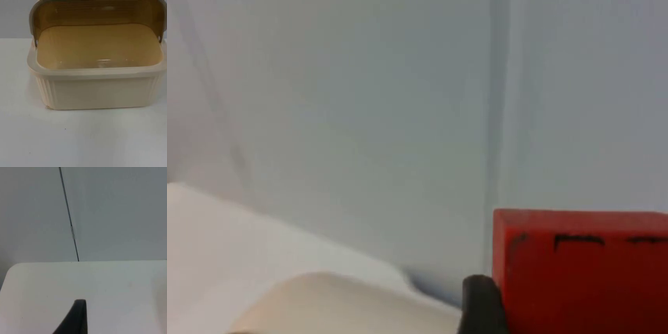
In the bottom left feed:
Prompt: Would the point at (x=8, y=243) be more than 1000 millimeters from the camera in this shot?
Response: no

Prompt: Estimate depth: the point at (x=133, y=229). [mm]
Response: The camera is 542 millimeters from the point at (x=133, y=229).

Prompt: Need depth of the point at (x=111, y=214) from the camera. [mm]
Response: The point at (x=111, y=214) sits about 508 millimeters away.

Prompt: How far is the point at (x=16, y=198) from me, looking through this camera in mm?
Response: Maybe 491 millimeters.

Prompt: Please give distance of the point at (x=159, y=213) from the point at (x=111, y=214). [mm]
Response: 112 millimeters

Prompt: Please report the distance between the lens and the point at (x=55, y=197). [mm]
Response: Approximately 483 millimeters.

Prompt: depth of the point at (x=159, y=213)
[mm]
Response: The point at (x=159, y=213) sits about 499 millimeters away.

Prompt: Please compute the straight-line distance between the point at (x=139, y=192) and the point at (x=8, y=243). [mm]
Response: Straight line: 374 millimeters.

